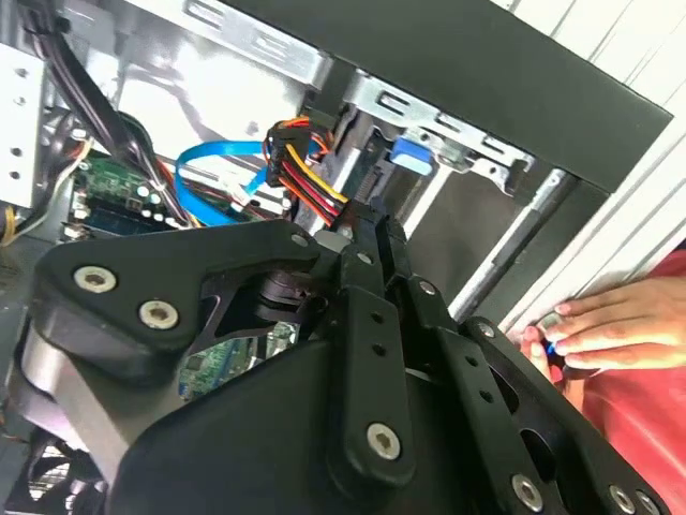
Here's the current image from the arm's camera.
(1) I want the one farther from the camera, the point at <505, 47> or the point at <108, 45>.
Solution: point at <108, 45>
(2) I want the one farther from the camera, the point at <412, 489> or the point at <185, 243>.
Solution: point at <185, 243>
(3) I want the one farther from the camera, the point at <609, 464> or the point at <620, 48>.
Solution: point at <620, 48>
